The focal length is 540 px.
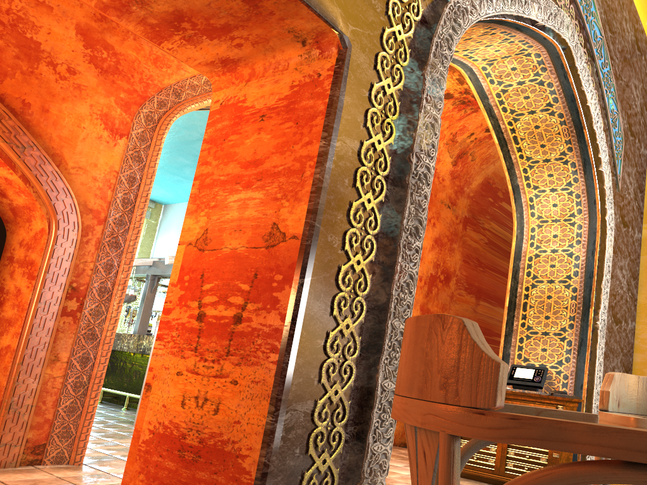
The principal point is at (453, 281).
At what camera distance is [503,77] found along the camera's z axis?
229 inches

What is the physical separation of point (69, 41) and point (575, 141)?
4.91m

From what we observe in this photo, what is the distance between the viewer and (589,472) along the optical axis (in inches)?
33.8

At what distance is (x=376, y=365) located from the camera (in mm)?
3008

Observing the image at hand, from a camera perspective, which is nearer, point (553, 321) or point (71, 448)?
point (71, 448)

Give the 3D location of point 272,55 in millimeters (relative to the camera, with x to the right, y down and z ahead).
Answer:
(-1030, -1261, 3003)

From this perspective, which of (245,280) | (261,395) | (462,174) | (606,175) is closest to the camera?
(261,395)

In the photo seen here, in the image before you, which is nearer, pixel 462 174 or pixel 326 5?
pixel 326 5

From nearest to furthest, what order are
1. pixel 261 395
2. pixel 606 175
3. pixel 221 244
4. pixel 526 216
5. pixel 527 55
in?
pixel 261 395 → pixel 221 244 → pixel 527 55 → pixel 606 175 → pixel 526 216

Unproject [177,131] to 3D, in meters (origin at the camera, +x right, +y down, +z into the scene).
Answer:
(-4.41, -2.38, 8.54)

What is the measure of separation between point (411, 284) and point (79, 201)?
3393 mm

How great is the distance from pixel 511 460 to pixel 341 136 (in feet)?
14.4

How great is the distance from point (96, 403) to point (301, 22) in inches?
150

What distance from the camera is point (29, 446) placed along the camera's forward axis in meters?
4.32

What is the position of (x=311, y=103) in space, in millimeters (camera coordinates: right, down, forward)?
(-760, -932, 2818)

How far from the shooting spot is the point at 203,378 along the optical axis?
9.06 ft

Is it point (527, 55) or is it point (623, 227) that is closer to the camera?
point (527, 55)

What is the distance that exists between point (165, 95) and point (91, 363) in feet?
8.49

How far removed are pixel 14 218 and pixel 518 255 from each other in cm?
517

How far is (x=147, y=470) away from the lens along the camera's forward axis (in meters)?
2.83

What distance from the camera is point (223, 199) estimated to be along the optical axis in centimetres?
303

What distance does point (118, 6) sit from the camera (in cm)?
275

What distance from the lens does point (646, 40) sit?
27.3 feet
